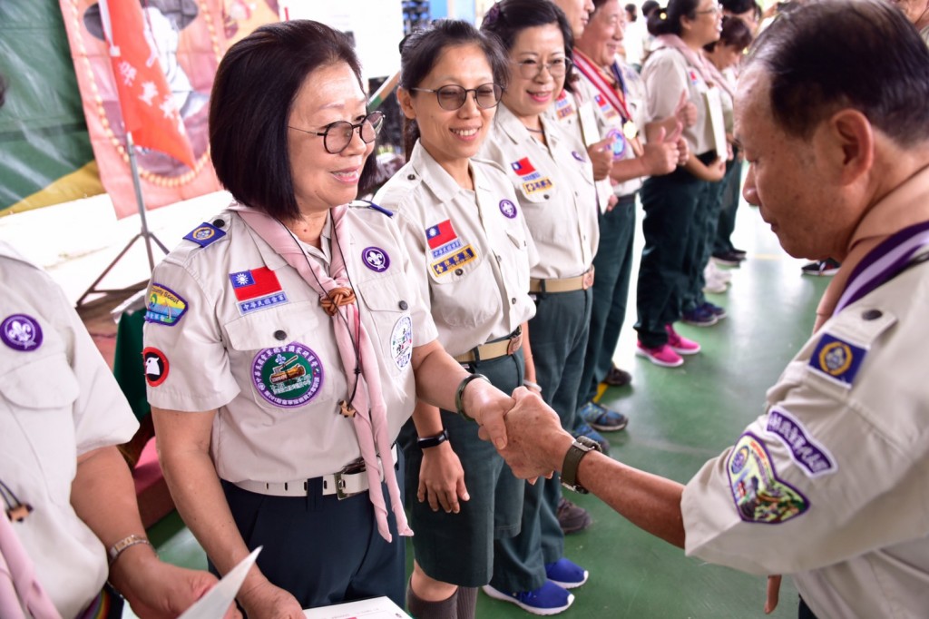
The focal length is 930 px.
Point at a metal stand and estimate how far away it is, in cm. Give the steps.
Location: (132, 241)
Edges: (113, 292), (130, 132)
Size in pixels = √((130 - 113)² + (292 - 132)²) = 161 px
Physical size ≈ 44.7 cm
Depth = focal length × physical size / size in pixels = 930 × 44.7 / 161 = 258.2 cm
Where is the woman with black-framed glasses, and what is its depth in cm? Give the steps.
Location: (297, 337)
Edges: (287, 25), (301, 615)
Size in pixels = √((301 - 287)² + (615 - 25)²) = 590 px
Physical size ≈ 74.2 cm
Depth = focal length × physical size / size in pixels = 930 × 74.2 / 590 = 117.0 cm
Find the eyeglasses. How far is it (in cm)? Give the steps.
Location: (461, 93)
Edges: (411, 89), (503, 93)
Size in pixels = √((503 - 411)² + (93 - 89)²) = 92 px
Physical size ≈ 14.8 cm
Depth = focal length × physical size / size in pixels = 930 × 14.8 / 92 = 149.6 cm
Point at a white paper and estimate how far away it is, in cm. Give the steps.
Location: (588, 141)
Edges: (584, 102), (606, 211)
Size in pixels = √((606 - 584)² + (211 - 102)²) = 111 px
Physical size ≈ 25.2 cm
Depth = focal length × physical size / size in pixels = 930 × 25.2 / 111 = 211.1 cm
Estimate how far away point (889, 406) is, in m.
0.90
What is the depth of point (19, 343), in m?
1.01
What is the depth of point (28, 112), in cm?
225.8
